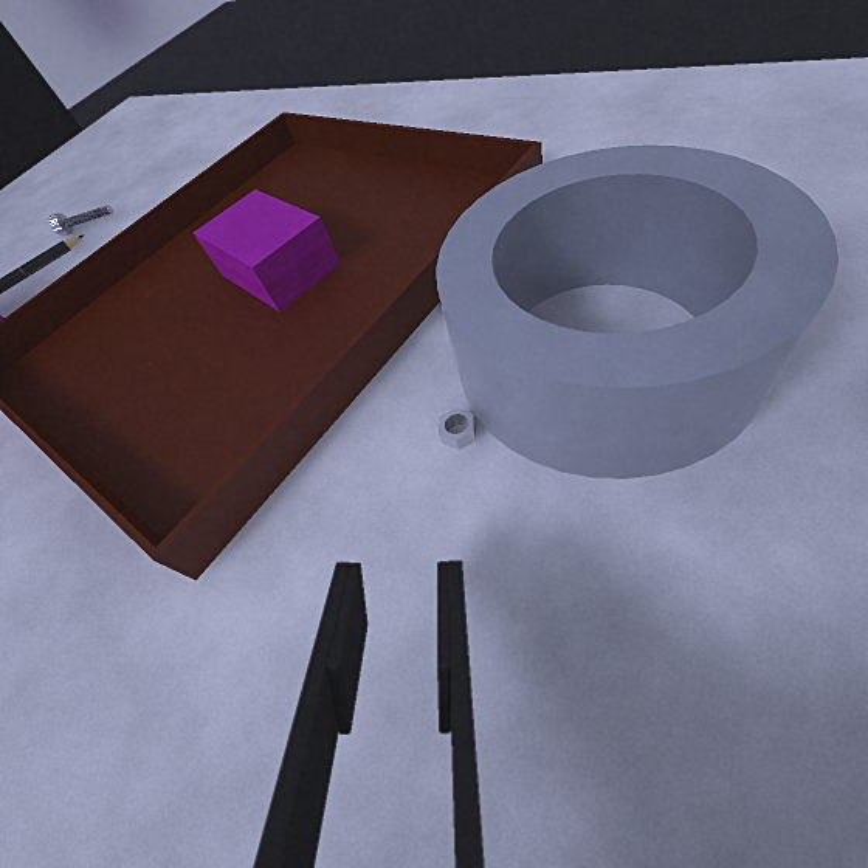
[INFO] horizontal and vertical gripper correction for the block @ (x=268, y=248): 7.0 centimeters left, 6.4 centimeters up
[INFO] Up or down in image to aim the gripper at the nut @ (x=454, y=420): Up
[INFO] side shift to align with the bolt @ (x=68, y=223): 25.3 centimeters left
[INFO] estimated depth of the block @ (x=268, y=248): 22.0 centimeters
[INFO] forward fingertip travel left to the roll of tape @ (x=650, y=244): 11.0 centimeters
